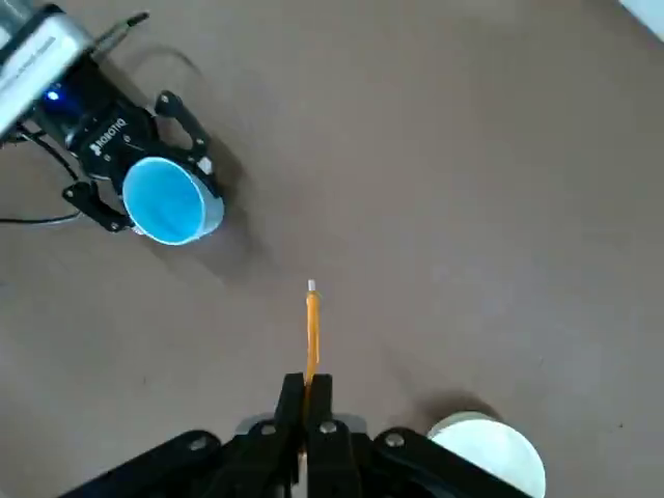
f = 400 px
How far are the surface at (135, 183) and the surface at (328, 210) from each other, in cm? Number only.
18.9

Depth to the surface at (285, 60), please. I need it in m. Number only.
0.430

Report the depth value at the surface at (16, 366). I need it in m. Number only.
0.468

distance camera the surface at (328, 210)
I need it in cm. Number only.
43.3

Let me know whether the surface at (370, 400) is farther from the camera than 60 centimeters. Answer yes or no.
no

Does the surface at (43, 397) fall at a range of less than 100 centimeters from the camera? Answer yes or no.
yes

